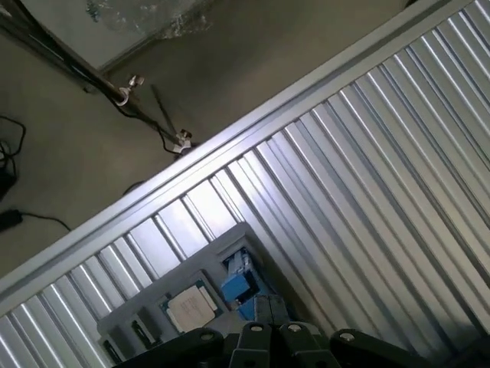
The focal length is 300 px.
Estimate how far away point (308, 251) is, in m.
0.346
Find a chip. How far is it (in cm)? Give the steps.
Pixel: (188, 310)
Opposite edges: (170, 319), (210, 295)
Size in pixels = √((210 - 170)² + (319 - 295)²) = 47 px
Real size ≈ 5.0 cm
Depth = focal length · real size / size in pixels = 300 · 5.0 / 47 = 31.9 cm
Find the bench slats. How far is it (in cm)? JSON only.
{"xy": [367, 191], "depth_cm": 35.1}
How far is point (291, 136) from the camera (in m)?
0.354
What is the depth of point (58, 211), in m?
1.183
